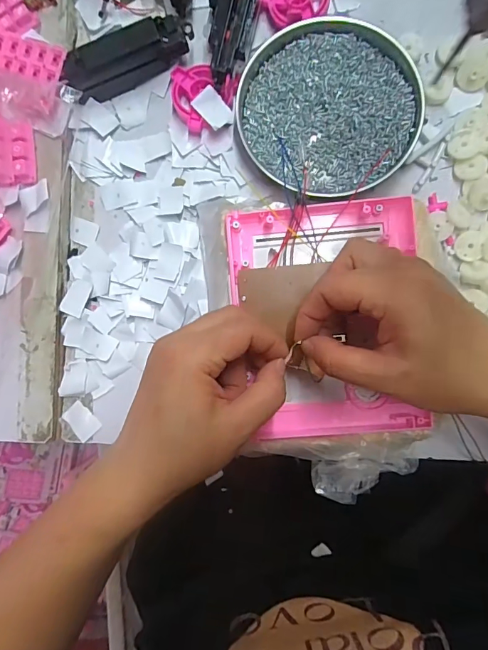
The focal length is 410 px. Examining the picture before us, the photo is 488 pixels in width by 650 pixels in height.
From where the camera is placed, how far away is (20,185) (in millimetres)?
335

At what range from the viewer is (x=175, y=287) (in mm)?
333

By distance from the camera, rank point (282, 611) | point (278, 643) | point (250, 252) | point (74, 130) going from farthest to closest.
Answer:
1. point (74, 130)
2. point (250, 252)
3. point (282, 611)
4. point (278, 643)

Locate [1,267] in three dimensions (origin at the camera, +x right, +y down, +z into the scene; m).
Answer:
(-0.196, -0.047, 0.333)

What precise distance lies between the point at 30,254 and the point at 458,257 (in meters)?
0.340

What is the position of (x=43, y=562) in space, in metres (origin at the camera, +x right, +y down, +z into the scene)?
(-0.117, 0.138, 0.240)

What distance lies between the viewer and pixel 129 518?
0.228m

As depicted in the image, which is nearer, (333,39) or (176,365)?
(176,365)

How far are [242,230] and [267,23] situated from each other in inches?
7.15

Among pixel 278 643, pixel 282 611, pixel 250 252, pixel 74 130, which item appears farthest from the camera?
pixel 74 130

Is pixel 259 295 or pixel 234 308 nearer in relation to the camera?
pixel 234 308

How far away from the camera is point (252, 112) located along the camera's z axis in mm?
328

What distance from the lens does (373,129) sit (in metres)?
0.316

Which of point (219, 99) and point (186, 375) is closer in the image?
point (186, 375)

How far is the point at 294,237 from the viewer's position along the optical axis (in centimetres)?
29.5

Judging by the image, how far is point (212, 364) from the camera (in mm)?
232

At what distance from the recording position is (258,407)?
0.236 metres

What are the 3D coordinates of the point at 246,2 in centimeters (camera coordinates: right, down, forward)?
(0.2, -23.8, 30.6)

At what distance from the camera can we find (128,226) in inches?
13.29

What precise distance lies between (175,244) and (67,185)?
0.106m

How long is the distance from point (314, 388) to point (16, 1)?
15.26 inches

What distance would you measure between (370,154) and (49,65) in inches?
10.20

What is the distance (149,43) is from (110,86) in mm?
48
